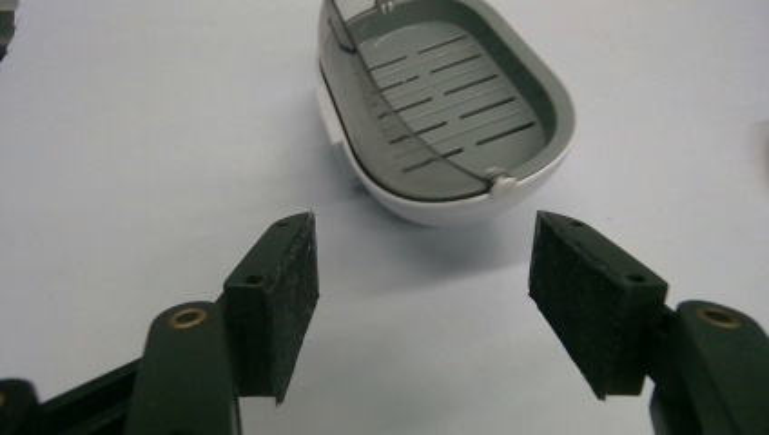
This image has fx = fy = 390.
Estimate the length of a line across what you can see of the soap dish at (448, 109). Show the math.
Actual size: about 9.7 cm
Opposite edges: (321, 113), (574, 113)
Size in the image = 574 - 321 = 253 px
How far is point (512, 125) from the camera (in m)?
0.157
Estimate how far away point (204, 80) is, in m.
0.214
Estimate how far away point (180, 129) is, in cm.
19.0
